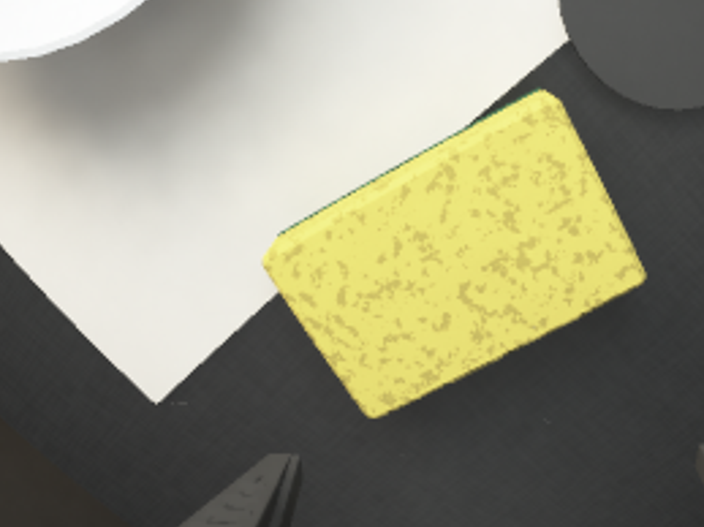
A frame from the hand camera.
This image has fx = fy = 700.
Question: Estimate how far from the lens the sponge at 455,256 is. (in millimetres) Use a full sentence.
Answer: The sponge at 455,256 appears at a camera distance of 231 millimetres.

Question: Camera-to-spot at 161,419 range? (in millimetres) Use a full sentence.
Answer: The spot at 161,419 lies at roughly 302 millimetres from the camera.

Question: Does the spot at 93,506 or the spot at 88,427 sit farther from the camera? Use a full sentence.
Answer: Of the two, the spot at 93,506 and the spot at 88,427, the farther is the spot at 93,506.

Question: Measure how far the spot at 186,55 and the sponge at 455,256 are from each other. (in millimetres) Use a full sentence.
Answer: Going straight from the spot at 186,55 to the sponge at 455,256 covers 122 millimetres.

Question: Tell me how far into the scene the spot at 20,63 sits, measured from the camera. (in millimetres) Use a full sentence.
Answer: The distance from the camera to the spot at 20,63 is 254 millimetres.

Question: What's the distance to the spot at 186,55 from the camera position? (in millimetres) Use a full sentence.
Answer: Measured from the camera, the spot at 186,55 is 247 millimetres away.

